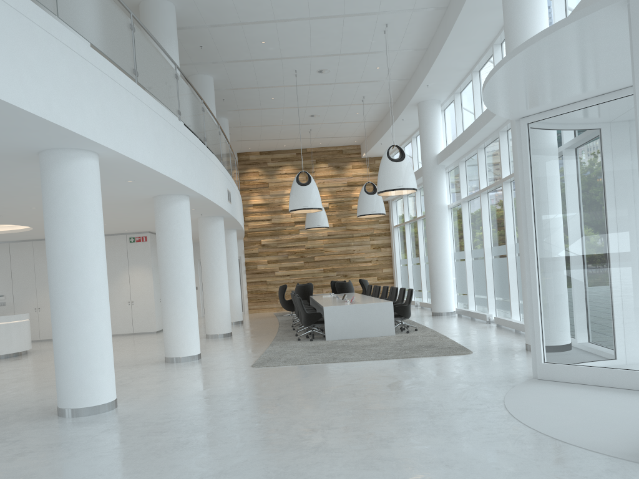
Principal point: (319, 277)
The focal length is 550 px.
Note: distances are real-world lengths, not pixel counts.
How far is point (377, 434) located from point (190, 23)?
31.6 feet

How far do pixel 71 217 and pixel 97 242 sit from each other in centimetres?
40

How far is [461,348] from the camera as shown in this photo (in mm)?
9410

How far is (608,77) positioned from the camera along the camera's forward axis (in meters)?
5.27

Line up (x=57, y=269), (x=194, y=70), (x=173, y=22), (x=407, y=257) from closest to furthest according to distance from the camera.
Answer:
(x=57, y=269)
(x=173, y=22)
(x=194, y=70)
(x=407, y=257)

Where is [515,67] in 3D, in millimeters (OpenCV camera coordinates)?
(1715, -1837, 4835)

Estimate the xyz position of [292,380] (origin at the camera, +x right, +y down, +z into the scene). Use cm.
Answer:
(-38, 143, 766)

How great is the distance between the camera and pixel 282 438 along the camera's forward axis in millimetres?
4952

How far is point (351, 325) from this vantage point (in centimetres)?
1184

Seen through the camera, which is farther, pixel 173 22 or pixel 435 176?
pixel 435 176

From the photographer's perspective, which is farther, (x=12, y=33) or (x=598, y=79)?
(x=598, y=79)

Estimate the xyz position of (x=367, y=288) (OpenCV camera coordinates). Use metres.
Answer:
(1.59, 0.35, 18.18)

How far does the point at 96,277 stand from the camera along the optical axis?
652 cm

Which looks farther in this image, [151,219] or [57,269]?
[151,219]

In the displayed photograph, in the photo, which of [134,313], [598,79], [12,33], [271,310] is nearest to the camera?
[12,33]

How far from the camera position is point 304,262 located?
23092 mm

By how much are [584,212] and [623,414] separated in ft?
7.45

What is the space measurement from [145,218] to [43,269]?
209 inches

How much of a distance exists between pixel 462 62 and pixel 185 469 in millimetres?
11716

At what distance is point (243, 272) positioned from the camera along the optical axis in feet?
75.6

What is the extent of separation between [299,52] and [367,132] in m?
8.35

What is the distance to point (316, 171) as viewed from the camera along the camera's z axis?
908 inches

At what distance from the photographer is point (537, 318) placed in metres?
6.56
